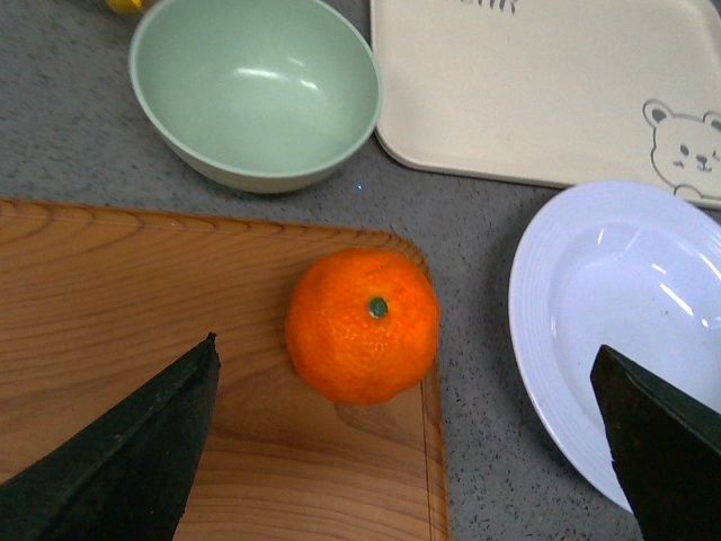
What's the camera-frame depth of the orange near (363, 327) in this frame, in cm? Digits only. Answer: 18.2
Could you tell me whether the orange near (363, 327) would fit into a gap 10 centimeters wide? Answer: Yes
